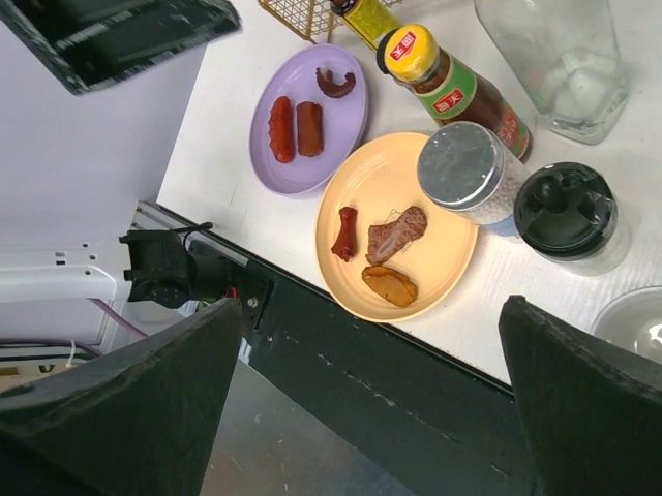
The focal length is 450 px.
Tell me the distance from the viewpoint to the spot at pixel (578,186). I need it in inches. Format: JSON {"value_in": 10.4}
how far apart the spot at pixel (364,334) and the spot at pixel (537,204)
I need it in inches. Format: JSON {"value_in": 10.5}
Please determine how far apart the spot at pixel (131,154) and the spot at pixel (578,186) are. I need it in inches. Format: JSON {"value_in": 29.7}
